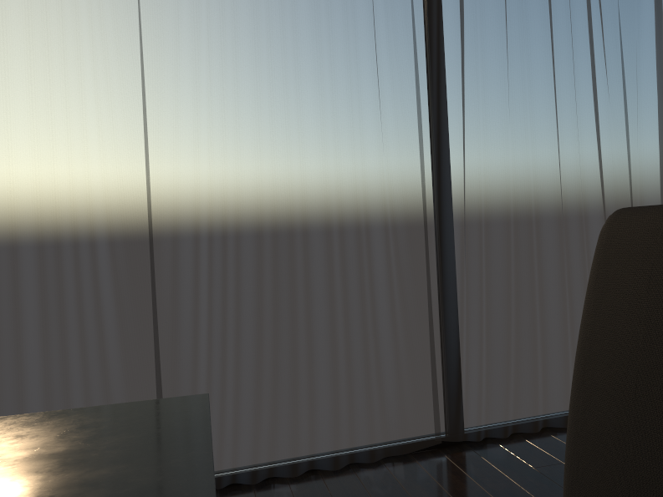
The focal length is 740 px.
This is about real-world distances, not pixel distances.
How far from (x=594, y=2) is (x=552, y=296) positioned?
1426 millimetres

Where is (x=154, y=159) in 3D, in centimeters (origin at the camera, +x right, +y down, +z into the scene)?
(-64, -33, 283)

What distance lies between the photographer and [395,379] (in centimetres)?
307

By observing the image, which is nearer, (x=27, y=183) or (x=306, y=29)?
(x=27, y=183)

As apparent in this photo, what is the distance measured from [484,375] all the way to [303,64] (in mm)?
1541

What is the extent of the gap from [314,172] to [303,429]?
102 cm

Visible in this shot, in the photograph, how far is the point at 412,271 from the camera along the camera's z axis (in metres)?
3.11

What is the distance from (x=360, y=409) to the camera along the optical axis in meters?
3.06

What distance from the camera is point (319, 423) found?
119 inches

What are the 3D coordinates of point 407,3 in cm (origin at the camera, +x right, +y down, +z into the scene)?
(32, -104, 309)

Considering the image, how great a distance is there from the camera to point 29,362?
8.94 feet

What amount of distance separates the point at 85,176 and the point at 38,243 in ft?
0.95

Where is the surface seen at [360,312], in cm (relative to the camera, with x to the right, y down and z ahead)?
(12, 26, 304)

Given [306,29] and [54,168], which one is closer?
[54,168]

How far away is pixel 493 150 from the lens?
127 inches

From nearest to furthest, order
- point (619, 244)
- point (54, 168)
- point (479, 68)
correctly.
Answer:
point (619, 244)
point (54, 168)
point (479, 68)

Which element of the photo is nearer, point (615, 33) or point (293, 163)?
point (293, 163)

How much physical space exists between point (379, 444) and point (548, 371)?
866 millimetres

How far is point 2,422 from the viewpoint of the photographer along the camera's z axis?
2.94ft

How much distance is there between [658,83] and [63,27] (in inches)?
103

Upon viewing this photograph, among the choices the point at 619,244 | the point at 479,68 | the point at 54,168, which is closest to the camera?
the point at 619,244

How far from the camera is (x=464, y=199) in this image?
10.2 feet

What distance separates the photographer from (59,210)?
2.75 meters
